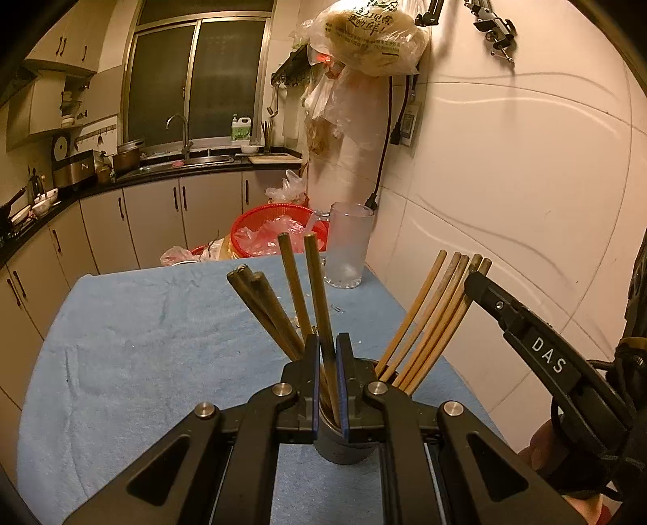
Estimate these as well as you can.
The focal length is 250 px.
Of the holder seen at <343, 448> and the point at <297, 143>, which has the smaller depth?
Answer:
the holder seen at <343, 448>
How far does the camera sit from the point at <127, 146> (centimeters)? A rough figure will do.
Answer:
111 centimeters
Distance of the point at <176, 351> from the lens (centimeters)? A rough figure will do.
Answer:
30 centimeters
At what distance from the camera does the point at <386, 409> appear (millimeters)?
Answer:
69 millimeters
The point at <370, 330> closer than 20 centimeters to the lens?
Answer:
no
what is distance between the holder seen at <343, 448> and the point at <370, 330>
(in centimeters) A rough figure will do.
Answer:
23 centimeters
